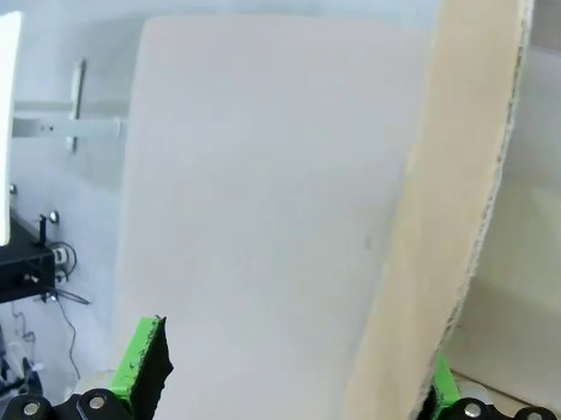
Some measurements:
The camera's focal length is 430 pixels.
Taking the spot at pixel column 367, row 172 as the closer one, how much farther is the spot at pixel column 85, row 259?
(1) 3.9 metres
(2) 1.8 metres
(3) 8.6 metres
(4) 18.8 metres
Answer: (2)
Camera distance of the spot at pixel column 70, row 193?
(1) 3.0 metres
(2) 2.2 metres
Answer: (2)
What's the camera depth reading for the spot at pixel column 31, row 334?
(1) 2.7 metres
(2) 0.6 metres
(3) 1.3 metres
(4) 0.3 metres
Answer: (1)
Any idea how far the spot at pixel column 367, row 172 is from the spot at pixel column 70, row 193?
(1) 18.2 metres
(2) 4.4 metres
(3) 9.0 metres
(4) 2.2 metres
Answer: (4)
